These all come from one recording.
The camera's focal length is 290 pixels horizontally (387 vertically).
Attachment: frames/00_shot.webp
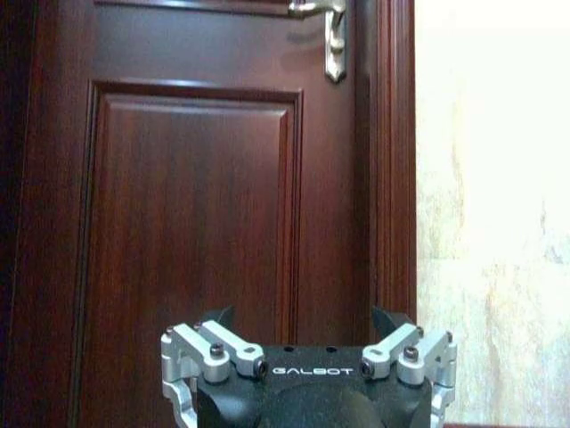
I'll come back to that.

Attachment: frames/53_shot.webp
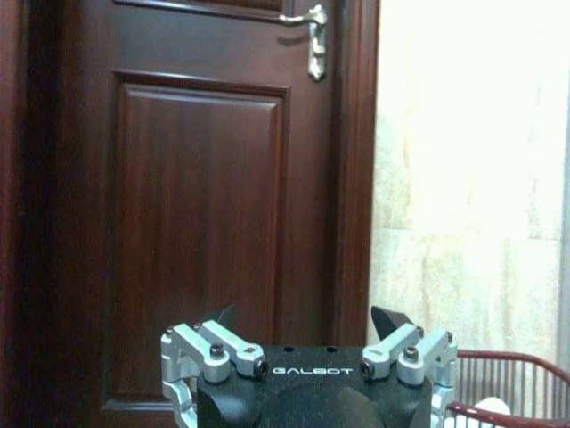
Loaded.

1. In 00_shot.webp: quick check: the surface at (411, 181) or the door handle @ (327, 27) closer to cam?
The surface at (411, 181)
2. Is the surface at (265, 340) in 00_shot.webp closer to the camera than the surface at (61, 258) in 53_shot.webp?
Yes
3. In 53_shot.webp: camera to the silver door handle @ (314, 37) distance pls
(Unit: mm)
719 millimeters
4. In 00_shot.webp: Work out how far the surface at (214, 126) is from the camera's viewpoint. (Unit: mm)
585 millimeters
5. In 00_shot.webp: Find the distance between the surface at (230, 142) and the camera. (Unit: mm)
585 millimeters
